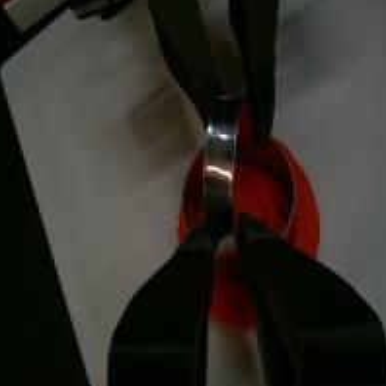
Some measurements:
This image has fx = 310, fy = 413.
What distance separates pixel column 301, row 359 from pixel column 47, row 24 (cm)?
27.5 cm.
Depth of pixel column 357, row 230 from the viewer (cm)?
14.6 cm.
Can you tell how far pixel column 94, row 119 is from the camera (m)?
0.212 m.
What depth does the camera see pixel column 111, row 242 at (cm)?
17.8 cm.
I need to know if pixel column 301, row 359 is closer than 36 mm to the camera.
No.
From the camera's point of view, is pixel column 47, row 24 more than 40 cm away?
No.
